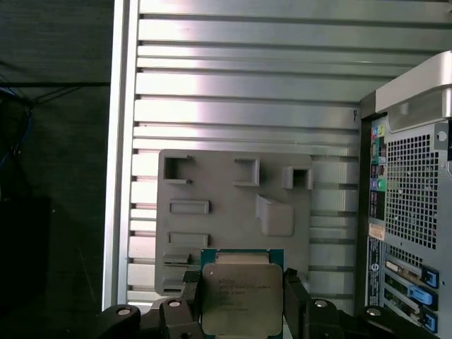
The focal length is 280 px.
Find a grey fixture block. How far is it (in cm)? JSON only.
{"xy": [275, 215], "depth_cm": 25.8}
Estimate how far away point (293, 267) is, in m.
0.40
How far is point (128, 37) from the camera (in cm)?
41.6
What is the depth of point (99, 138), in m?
1.26
